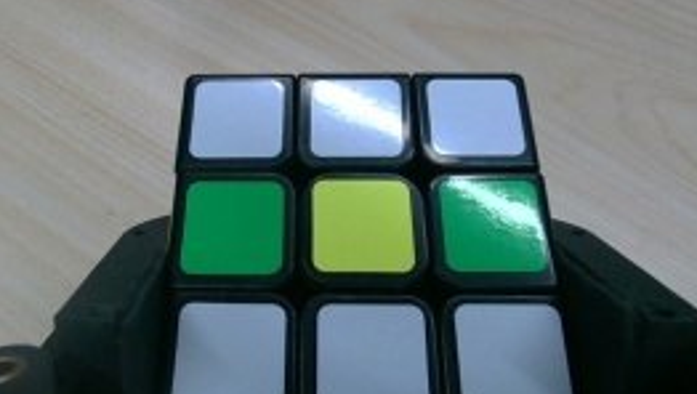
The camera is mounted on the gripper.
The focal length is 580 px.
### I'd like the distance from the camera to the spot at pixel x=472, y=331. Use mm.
72 millimeters, roughly.

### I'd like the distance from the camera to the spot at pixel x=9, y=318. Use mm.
154 millimeters, roughly.

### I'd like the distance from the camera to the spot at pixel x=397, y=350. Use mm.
70 millimeters, roughly.

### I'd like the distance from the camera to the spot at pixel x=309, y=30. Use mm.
211 millimeters, roughly.

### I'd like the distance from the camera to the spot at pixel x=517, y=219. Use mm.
78 millimeters, roughly.

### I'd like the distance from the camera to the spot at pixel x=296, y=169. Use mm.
81 millimeters, roughly.

